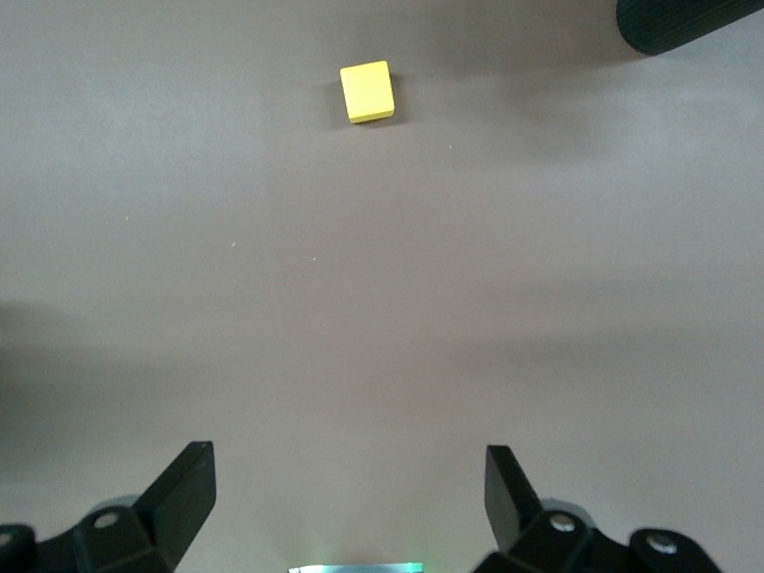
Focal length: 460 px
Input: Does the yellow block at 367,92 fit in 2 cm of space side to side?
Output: no
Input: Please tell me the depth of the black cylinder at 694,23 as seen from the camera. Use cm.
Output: approximately 42.8 cm
